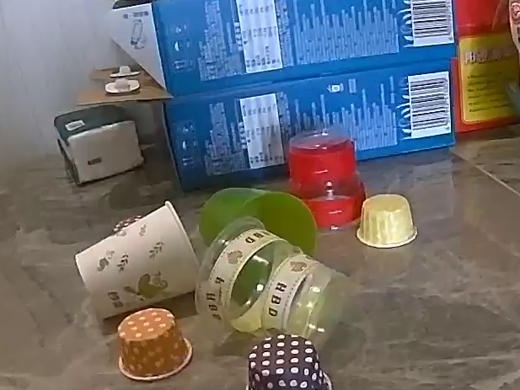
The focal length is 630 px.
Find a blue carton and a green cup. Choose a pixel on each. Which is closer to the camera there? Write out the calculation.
Blue carton: at (228, 136), depth ≈ 65.0 cm
Green cup: at (281, 213), depth ≈ 45.6 cm
Comparison: 45.6 < 65.0
Closer to the camera: green cup
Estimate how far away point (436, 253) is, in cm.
48.6
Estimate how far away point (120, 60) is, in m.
0.85
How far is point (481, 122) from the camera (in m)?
0.72
